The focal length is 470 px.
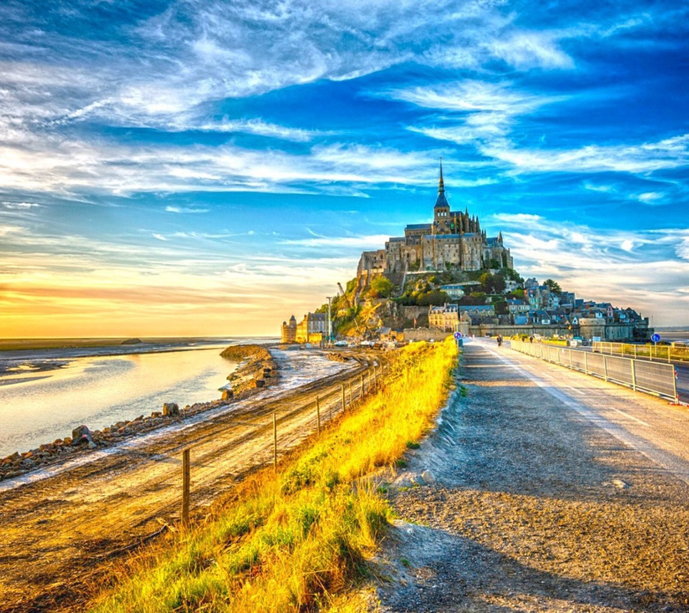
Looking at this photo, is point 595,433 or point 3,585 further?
point 595,433

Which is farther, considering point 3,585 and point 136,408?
point 136,408

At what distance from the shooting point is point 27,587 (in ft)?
23.6

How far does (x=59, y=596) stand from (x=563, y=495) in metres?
7.43

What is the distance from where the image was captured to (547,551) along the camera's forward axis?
4875 millimetres

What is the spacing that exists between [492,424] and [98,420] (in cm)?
2232

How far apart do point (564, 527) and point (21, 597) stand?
25.2 ft

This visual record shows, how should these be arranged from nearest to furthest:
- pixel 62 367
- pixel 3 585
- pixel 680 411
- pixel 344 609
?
pixel 344 609 → pixel 3 585 → pixel 680 411 → pixel 62 367

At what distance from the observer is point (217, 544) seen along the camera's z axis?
6.64 metres

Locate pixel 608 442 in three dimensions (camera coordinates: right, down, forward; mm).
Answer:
(5360, 2764, 9453)

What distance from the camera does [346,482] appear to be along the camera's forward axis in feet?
23.5

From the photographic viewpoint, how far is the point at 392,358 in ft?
204

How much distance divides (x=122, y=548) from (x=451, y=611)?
6869 millimetres

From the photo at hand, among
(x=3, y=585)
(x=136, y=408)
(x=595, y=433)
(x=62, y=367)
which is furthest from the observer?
(x=62, y=367)

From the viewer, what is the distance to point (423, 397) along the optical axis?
13.8 meters

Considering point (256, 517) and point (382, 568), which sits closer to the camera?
point (382, 568)

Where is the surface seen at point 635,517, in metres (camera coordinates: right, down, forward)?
(3.57, 2.60, 5.71)

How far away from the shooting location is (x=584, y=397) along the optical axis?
15836mm

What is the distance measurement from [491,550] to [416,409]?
7010mm

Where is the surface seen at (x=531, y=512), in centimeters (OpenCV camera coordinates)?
(240, 264, 598)

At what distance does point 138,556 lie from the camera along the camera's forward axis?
6645 millimetres

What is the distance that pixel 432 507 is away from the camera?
6125mm

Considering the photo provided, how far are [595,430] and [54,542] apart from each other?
37.9 feet
